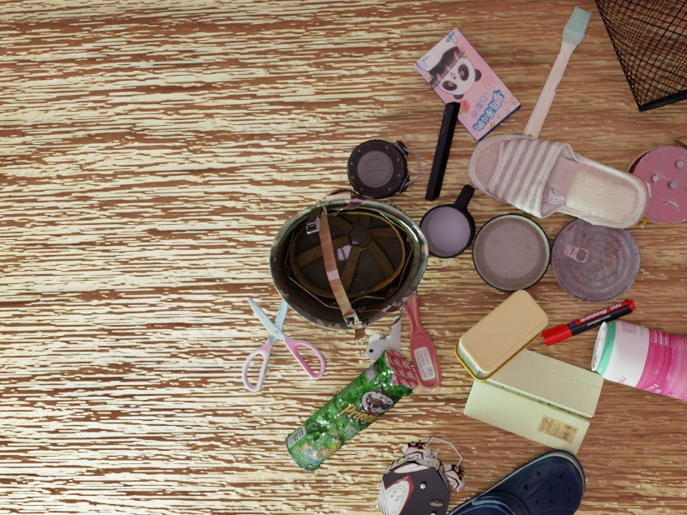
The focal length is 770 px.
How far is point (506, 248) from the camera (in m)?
1.116
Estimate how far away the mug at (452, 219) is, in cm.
113.8
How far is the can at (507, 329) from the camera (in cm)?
111.2
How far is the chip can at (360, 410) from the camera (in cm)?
115.8
